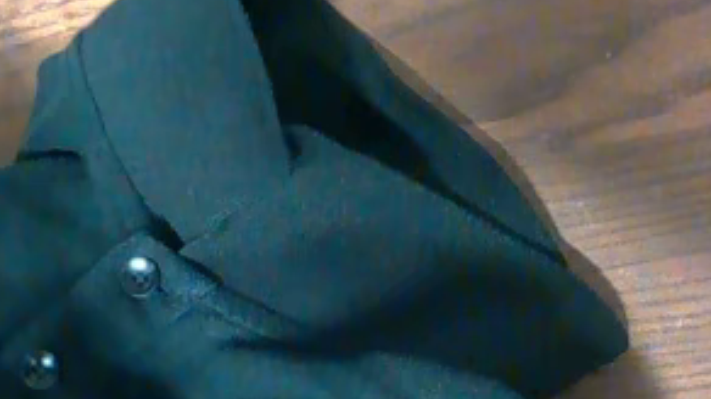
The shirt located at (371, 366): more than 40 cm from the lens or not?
Nope
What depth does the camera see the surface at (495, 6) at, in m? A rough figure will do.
Somewhere near 0.27 m.
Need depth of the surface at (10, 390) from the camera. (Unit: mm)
Estimated at 235 mm.
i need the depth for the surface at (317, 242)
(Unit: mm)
Estimated at 230 mm.
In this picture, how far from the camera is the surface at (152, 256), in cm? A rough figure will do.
23 cm from the camera.
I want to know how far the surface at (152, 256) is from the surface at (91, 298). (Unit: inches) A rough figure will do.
About 1 in, straight-line.
